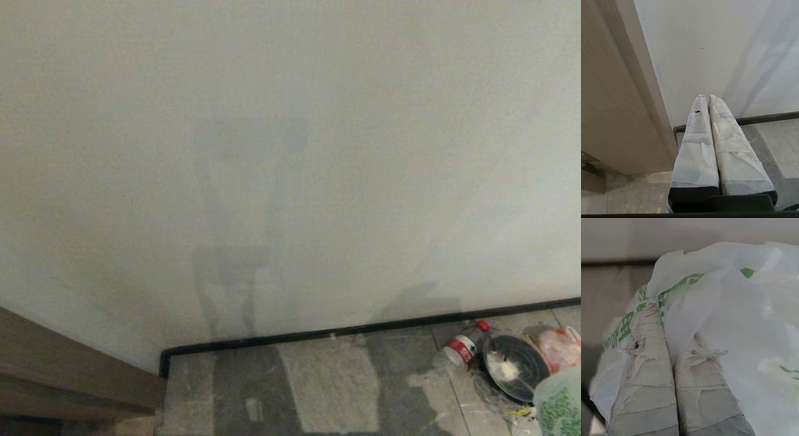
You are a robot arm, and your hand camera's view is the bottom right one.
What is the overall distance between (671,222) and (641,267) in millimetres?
260

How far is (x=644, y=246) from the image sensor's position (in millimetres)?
708

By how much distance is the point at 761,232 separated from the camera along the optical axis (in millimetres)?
673

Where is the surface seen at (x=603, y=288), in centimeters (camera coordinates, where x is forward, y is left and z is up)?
(80.7, 26.6, 11.9)

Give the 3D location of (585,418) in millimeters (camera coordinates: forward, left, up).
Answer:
(532, 214, -189)

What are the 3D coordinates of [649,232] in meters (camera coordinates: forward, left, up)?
(0.632, 0.097, 0.221)

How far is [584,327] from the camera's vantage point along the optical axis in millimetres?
788

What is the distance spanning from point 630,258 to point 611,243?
0.385 feet

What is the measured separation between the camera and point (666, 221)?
0.584m

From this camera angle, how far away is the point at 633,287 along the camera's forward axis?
81.6 cm

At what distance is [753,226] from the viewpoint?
0.639 meters

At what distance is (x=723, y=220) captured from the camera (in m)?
0.601

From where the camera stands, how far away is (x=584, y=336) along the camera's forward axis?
0.785 metres

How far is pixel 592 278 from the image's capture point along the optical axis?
0.808m
